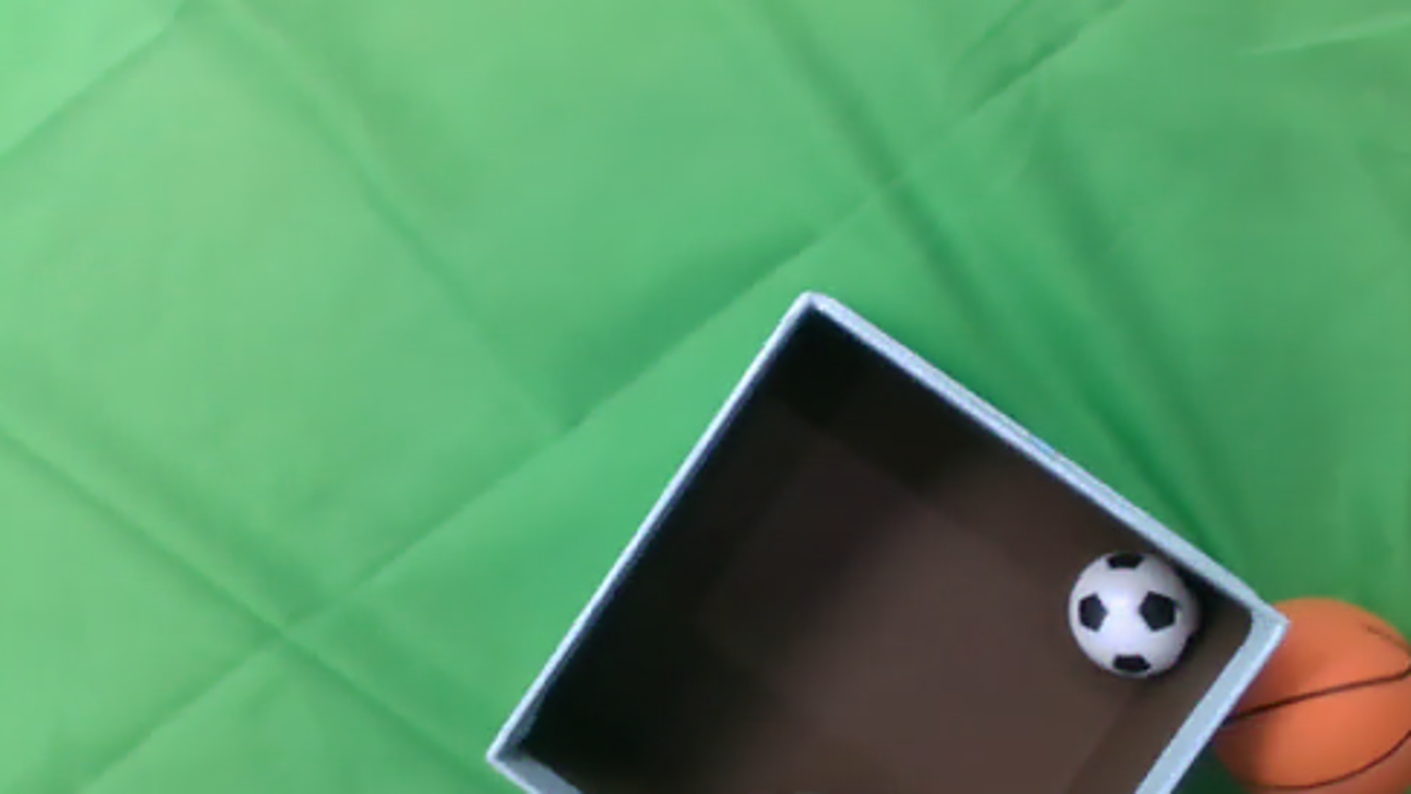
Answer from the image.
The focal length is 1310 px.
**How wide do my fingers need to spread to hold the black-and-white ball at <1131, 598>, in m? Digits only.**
0.034

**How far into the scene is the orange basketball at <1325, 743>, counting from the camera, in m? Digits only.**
0.334

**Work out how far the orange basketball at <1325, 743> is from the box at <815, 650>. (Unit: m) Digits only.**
0.145

